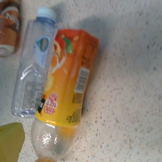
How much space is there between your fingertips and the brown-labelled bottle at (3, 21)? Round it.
29 centimeters
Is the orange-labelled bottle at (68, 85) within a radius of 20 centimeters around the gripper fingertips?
Yes
